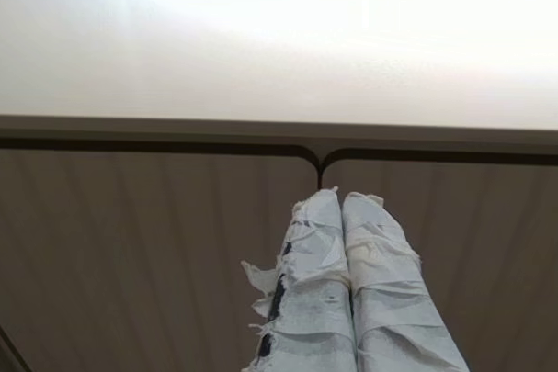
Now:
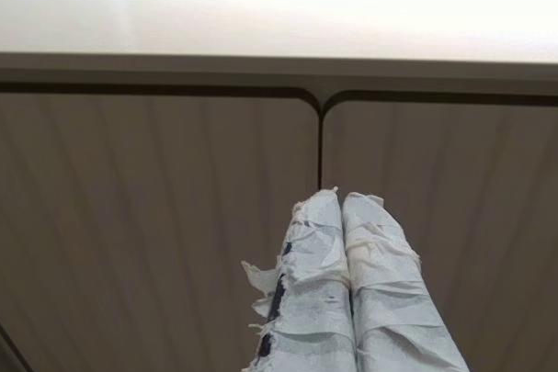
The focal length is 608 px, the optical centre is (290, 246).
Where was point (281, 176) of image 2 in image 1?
[283, 223]
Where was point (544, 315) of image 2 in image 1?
[529, 345]
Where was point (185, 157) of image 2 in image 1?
[194, 206]
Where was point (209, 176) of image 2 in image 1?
[216, 222]
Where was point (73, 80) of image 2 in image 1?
[92, 139]
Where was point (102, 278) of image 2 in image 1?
[114, 310]
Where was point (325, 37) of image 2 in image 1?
[323, 101]
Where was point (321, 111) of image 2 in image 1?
[319, 167]
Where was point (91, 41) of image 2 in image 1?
[109, 105]
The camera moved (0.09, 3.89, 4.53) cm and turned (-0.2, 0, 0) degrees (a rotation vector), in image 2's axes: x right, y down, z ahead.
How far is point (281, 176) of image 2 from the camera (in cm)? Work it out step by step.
Same point in image 1: (283, 223)
Lens distortion: small
Corrected for the turn = (283, 223) rotated by (0.2, 0, 0) degrees = (283, 221)
Shift in y = 221 − 176 = 45 px
Pixels from centre = 221 − 246 = -25 px
Depth = (focal length × move down − pixels from centre × move ahead) ÷ shift = (608 × 3.89 − (-25) × 4.53) ÷ 45 = (2365.12 − (-113.25)) ÷ 45 = 2478.37 ÷ 45 = 55.1 cm
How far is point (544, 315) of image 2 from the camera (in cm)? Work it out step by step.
Same point in image 1: (529, 345)
Lens distortion: small
Corrected for the turn = (529, 345) rotated by (0.2, 0, 0) degrees = (529, 343)
Shift in y = 343 − 315 = 28 px
Pixels from centre = 343 − 246 = 97 px
Depth = (focal length × move down − pixels from centre × move ahead) ÷ shift = (608 × 3.89 − 97 × 4.53) ÷ 28 = (2365.12 − 439.41) ÷ 28 = 1925.71 ÷ 28 = 68.8 cm
